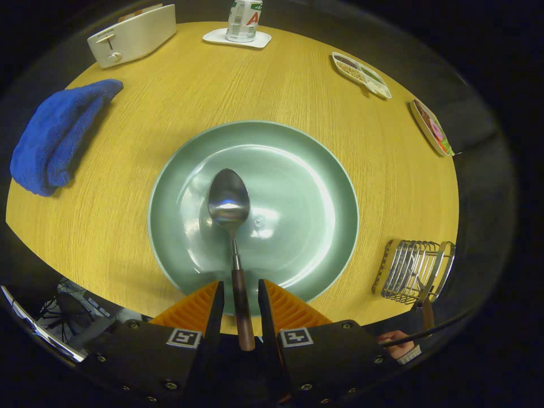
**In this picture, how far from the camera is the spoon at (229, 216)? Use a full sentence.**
From the viewpoint of this photo, the spoon at (229, 216) is 14.8 centimeters away.

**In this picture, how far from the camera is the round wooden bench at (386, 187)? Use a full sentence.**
From the viewpoint of this photo, the round wooden bench at (386, 187) is 24.3 centimeters away.

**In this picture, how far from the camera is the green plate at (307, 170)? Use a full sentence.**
From the viewpoint of this photo, the green plate at (307, 170) is 18.7 centimeters away.

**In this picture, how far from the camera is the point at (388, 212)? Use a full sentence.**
From the viewpoint of this photo, the point at (388, 212) is 23.8 centimeters away.

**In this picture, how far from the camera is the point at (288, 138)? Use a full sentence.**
From the viewpoint of this photo, the point at (288, 138) is 17.3 centimeters away.

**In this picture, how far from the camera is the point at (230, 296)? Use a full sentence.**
From the viewpoint of this photo, the point at (230, 296) is 14.4 centimeters away.

